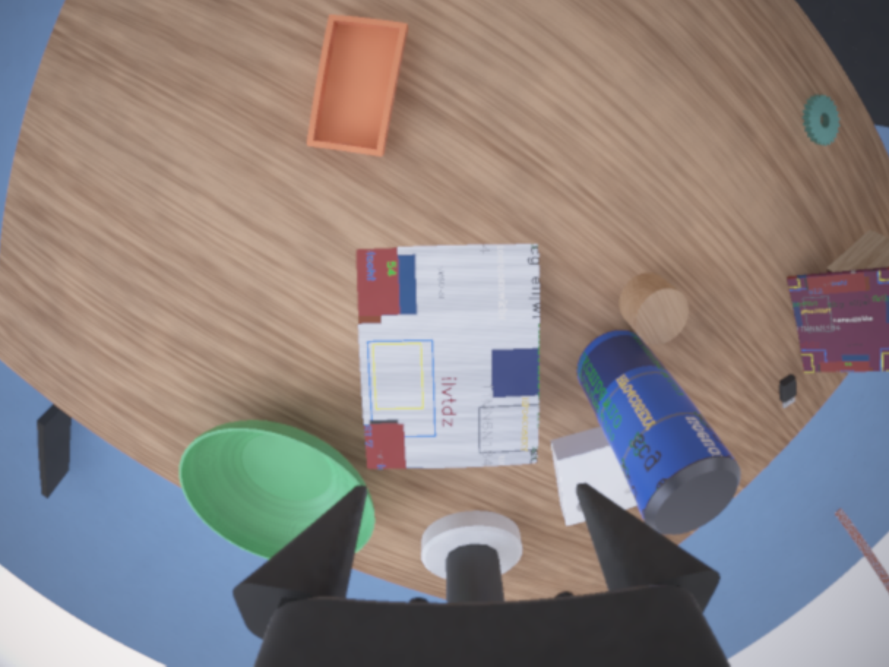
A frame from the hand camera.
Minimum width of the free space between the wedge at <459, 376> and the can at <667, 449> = 3.2 cm
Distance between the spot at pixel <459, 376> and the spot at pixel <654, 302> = 12.5 cm
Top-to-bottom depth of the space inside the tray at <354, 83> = 1.0 cm
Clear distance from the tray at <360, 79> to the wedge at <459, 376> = 5.4 cm
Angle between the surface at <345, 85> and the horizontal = 0°
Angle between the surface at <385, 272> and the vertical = 70°
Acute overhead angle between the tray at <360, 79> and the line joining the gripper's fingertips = 79°
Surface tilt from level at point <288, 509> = 33°
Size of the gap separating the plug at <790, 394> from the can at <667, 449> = 14.9 cm
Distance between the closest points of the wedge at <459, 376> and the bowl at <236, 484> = 1.4 cm
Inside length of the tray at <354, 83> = 6.6 cm
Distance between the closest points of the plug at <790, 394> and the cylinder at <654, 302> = 15.6 cm
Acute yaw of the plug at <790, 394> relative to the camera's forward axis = 25°
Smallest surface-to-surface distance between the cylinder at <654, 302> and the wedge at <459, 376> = 5.7 cm
